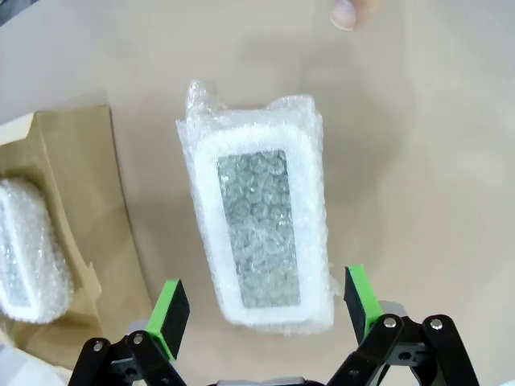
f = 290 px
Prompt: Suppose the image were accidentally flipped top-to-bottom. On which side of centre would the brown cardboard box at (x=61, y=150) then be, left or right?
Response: Left.

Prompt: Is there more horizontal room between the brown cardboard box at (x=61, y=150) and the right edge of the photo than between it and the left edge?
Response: Yes.

